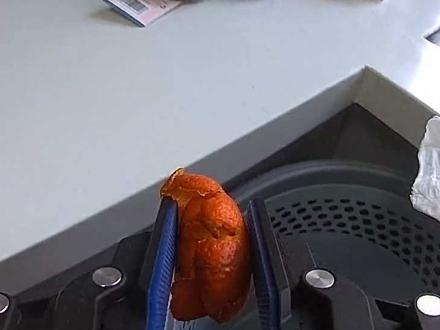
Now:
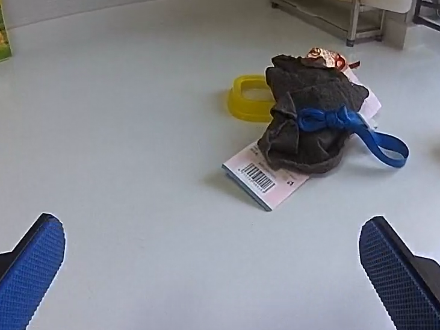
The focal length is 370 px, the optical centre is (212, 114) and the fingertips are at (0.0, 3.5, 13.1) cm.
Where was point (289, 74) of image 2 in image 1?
out of view
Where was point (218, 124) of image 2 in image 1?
out of view
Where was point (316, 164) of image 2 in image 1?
out of view
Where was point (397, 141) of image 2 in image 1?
out of view
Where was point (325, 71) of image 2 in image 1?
out of view
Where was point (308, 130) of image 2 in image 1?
out of view
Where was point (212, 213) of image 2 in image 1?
[91, 33]
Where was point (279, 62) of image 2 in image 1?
out of view
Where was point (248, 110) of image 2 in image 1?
out of view
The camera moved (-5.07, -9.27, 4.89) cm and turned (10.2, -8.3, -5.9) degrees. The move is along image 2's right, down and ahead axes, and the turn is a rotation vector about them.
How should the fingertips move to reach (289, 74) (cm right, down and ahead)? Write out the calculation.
In image 1: out of view, so can't triangulate
Depth by eye ≈ 34.4 cm
Right of the camera ≈ 7.3 cm
Down from the camera ≈ -3.8 cm
Offset = (right, down, depth) − fingertips = (7.3, -3.8, 34.4) − (0.0, 3.5, 13.1) = (7.3, -7.3, 21.3) cm
Between the fingers? no
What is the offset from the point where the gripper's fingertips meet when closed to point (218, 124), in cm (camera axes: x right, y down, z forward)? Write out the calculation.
In image 1: out of view, so can't triangulate
Depth by eye ≈ 35.9 cm
Right of the camera = (x − centre x) × depth ÷ focal length = (218 − 212) × 35.9 ÷ 370 = 0.6 cm
Down from the camera = (y − centre y) × depth ÷ focal length = (124 − 114) × 35.9 ÷ 370 = 1.0 cm
Offset = (right, down, depth) − fingertips = (0.6, 1.0, 35.9) − (0.0, 3.5, 13.1) = (0.6, -2.5, 22.8) cm
Between the fingers? no
